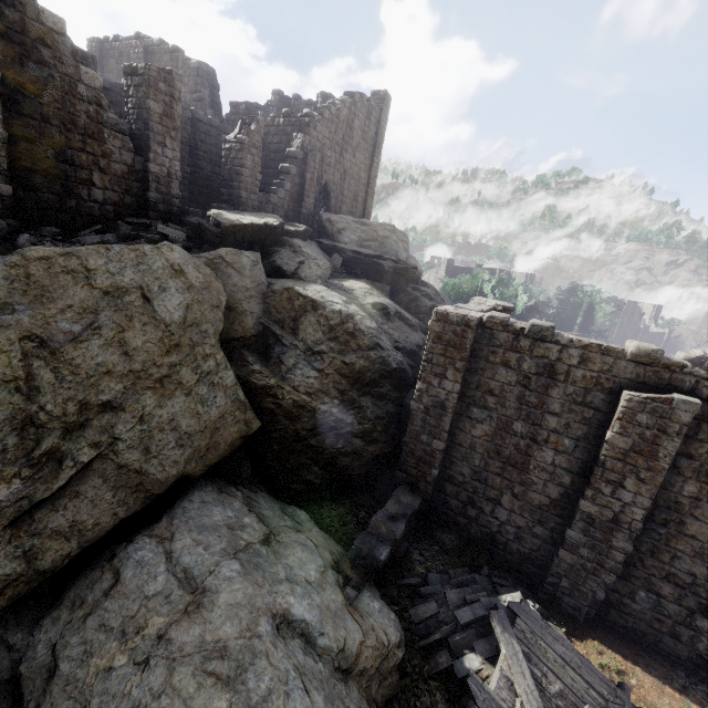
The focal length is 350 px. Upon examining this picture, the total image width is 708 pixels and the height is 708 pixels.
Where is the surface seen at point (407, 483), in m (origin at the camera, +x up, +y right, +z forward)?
(-4.41, 1.82, 12.01)

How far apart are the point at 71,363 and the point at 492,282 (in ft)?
131

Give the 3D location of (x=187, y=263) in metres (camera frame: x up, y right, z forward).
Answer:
(2.51, -4.64, 9.87)

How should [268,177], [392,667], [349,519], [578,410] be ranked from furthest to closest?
[268,177], [349,519], [578,410], [392,667]

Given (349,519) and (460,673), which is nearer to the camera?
(460,673)

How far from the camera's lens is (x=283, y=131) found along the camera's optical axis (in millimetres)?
21422

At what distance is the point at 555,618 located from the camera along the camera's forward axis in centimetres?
952

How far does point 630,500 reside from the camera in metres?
8.73

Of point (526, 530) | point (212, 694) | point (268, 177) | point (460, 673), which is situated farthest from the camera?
point (268, 177)

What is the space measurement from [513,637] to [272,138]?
83.4ft

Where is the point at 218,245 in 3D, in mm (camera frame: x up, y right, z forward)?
(3913, -4866, 12711)

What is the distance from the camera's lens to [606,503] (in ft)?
29.5

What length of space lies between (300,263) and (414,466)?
9263 mm

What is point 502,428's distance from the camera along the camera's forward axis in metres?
10.4

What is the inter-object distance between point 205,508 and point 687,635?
12.5 meters

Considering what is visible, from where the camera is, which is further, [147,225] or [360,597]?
[147,225]

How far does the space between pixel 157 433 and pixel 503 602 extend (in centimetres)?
967

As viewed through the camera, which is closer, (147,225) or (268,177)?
(147,225)

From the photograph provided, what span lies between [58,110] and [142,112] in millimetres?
2765

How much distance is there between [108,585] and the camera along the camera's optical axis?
22.7 feet

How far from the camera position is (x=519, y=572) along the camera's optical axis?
35.6 ft

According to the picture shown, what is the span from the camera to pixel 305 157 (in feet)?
68.2

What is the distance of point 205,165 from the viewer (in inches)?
819
